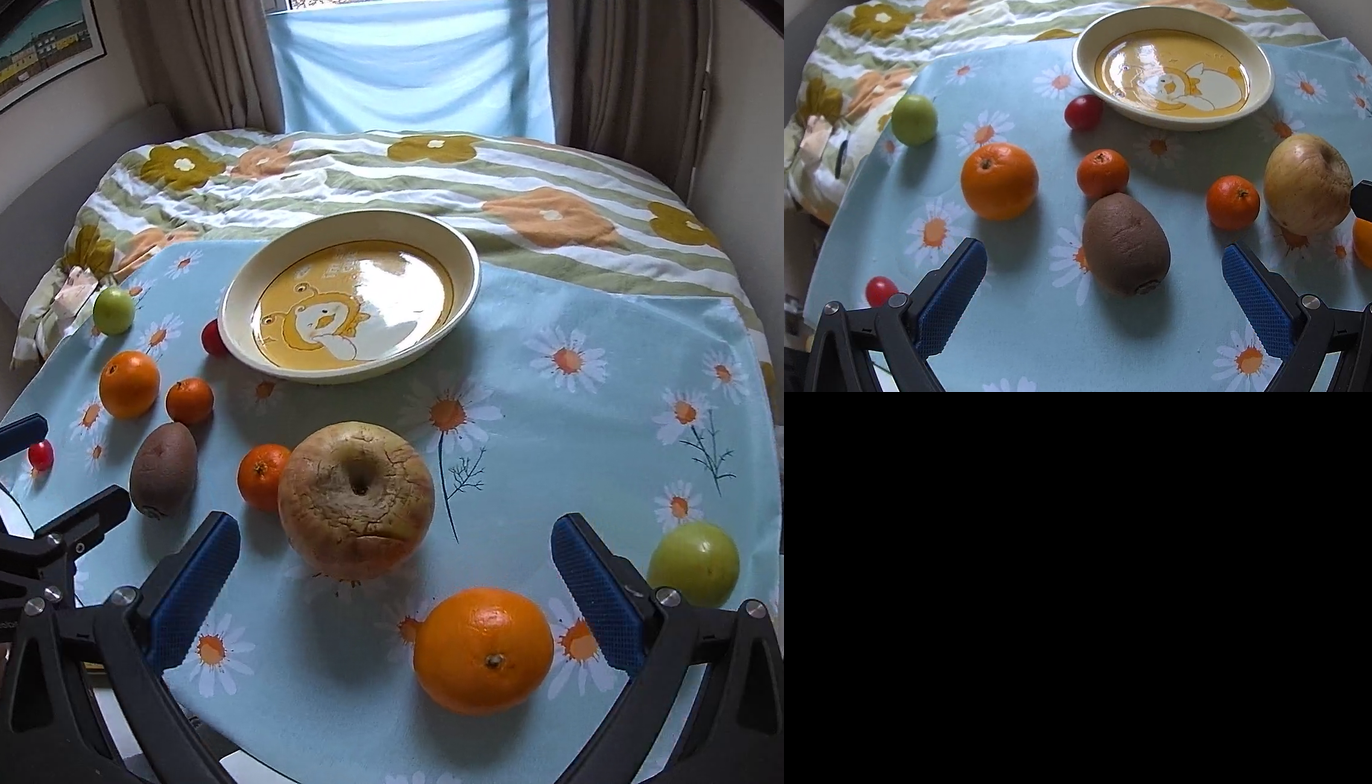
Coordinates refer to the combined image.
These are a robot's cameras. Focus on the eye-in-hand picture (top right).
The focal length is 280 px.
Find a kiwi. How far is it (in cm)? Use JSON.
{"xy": [1125, 244], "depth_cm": 14.8}
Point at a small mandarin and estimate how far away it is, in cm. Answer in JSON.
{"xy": [1102, 173], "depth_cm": 18.3}
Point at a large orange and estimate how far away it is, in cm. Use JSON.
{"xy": [999, 181], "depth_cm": 17.1}
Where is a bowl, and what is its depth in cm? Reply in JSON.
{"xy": [1172, 73], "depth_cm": 27.0}
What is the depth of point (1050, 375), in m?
0.134
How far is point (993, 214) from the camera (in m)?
0.177
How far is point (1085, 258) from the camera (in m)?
0.165
